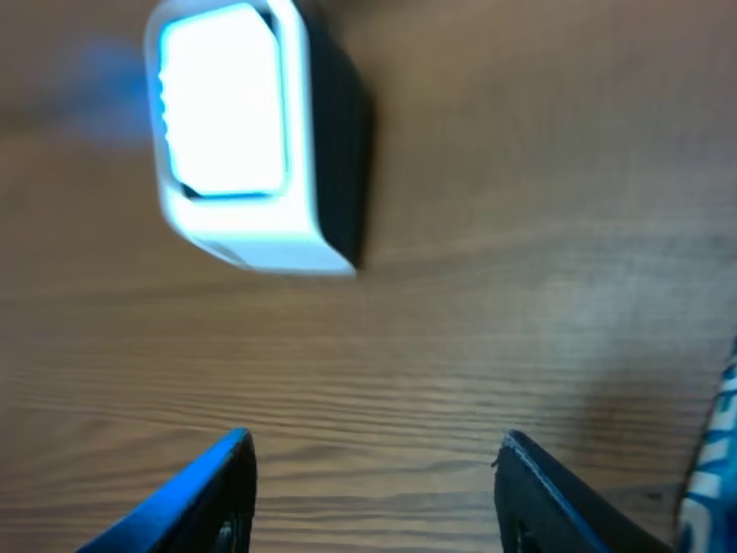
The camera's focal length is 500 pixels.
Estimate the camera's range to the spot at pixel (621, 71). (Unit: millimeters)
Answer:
Its depth is about 233 millimeters.
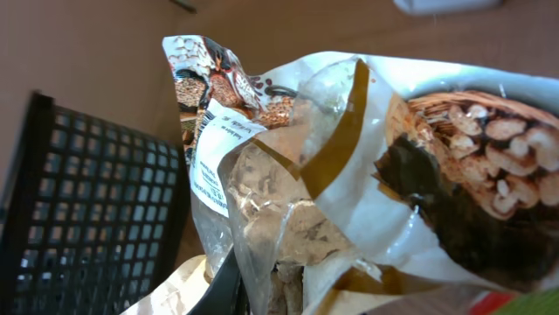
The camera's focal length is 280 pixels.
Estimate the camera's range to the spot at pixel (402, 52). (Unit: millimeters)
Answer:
Its depth is about 285 millimeters.
